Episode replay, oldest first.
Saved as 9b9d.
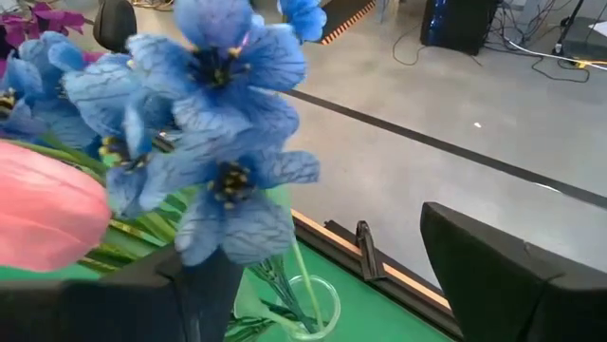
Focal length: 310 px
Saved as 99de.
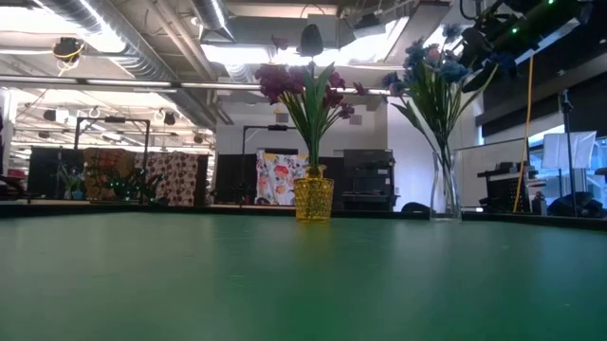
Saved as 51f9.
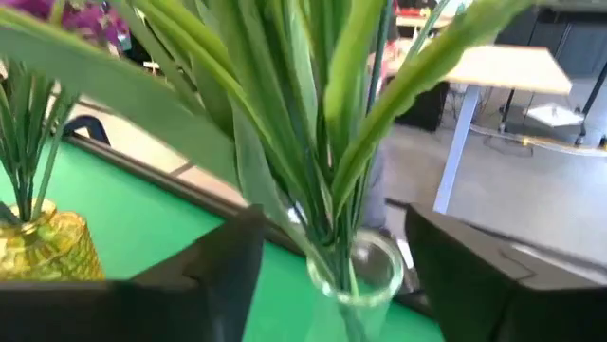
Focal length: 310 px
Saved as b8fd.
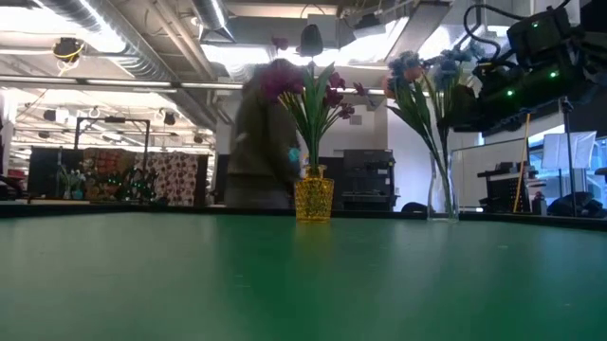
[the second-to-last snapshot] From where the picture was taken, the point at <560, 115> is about 2.5 m away.
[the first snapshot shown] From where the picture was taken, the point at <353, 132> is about 1.8 m away.
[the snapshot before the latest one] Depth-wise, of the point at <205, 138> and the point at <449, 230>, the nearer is the point at <449, 230>.
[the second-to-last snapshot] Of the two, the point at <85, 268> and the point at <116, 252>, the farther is the point at <116, 252>.
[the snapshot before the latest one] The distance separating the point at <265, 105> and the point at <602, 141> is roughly 3.4 m.
